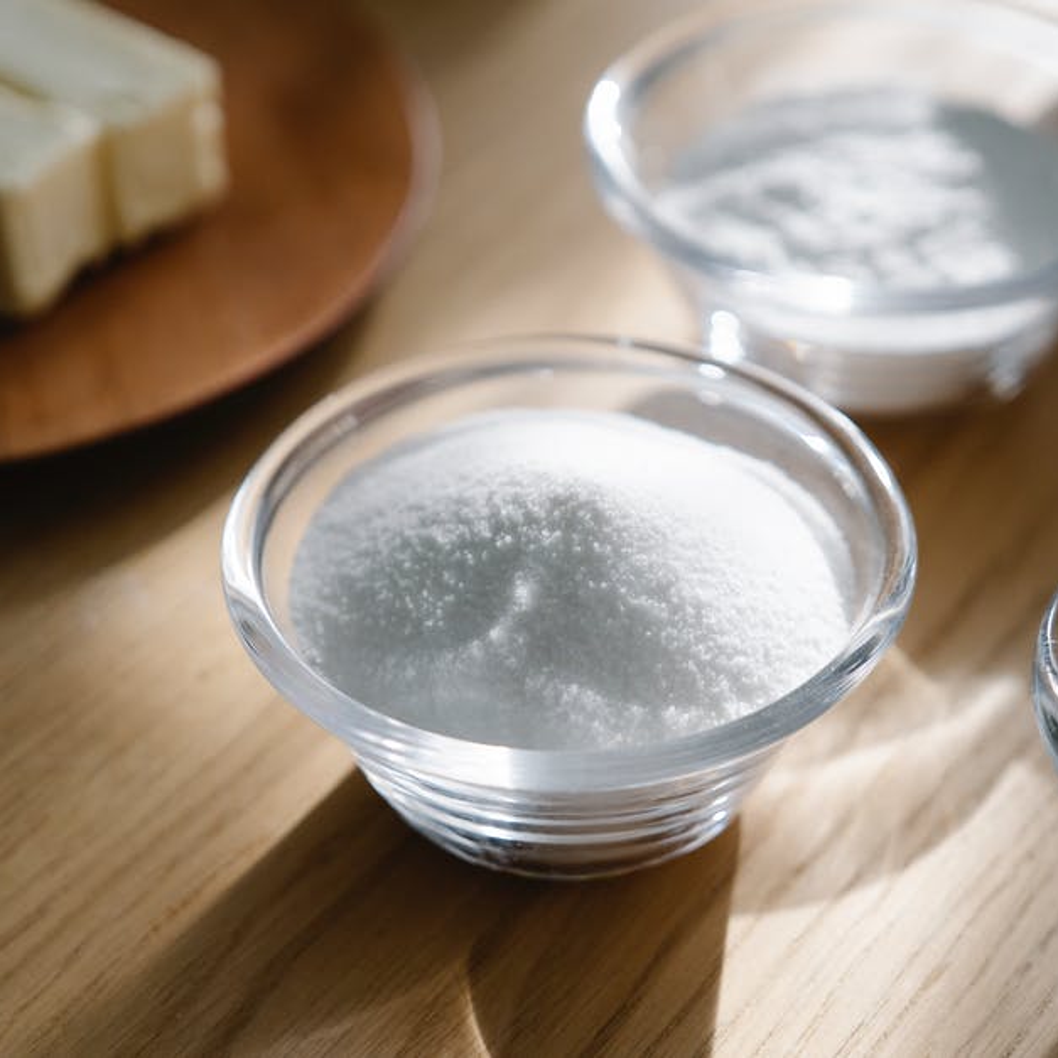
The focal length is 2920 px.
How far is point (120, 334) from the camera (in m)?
0.482
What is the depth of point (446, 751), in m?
0.362
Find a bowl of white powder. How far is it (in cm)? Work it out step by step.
Location: (564, 586)
Edges: (230, 598), (912, 581)
Size in the image = sqrt((912 - 230)^2 + (598 - 581)^2) = 682 px
Actual size ≈ 9.0 cm
Depth = focal length * actual size / size in the image = 2920 * 9.0 / 682 = 38.5 cm
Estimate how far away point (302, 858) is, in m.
0.401
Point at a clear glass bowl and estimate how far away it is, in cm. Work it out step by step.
Location: (564, 782)
Edges: (237, 628), (912, 562)
Size in the image = sqrt((912 - 237)^2 + (628 - 562)^2) = 678 px
Actual size ≈ 9.1 cm
Depth = focal length * actual size / size in the image = 2920 * 9.1 / 678 = 39.2 cm
